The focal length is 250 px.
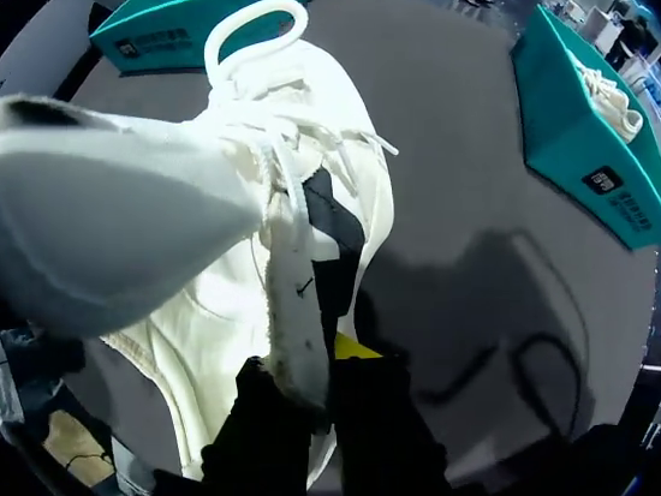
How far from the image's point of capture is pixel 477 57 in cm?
28.2

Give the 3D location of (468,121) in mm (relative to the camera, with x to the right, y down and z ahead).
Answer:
(177, -159, 262)

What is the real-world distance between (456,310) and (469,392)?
9.9 centimetres

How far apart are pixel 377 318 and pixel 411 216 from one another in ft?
0.347

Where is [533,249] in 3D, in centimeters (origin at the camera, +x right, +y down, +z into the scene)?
(24.4, 0.4, 23.6)

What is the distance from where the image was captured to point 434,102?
0.876 ft

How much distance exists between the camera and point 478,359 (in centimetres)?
22.1

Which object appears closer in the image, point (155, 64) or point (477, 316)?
point (477, 316)

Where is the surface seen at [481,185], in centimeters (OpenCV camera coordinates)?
(17.3, -7.0, 24.9)

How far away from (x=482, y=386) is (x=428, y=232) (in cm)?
18.6

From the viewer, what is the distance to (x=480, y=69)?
0.910 feet

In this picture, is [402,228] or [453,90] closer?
[402,228]

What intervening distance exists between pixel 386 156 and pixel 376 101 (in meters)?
0.080

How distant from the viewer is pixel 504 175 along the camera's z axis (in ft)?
0.821

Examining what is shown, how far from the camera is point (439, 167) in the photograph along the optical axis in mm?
254

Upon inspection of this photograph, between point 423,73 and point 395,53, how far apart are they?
2.13 inches

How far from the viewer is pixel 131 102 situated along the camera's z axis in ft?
0.963

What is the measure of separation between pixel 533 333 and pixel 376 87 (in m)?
0.361

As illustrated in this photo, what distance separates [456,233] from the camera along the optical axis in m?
0.243

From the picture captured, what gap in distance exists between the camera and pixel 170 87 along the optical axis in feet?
0.954

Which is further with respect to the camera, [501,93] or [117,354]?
[501,93]
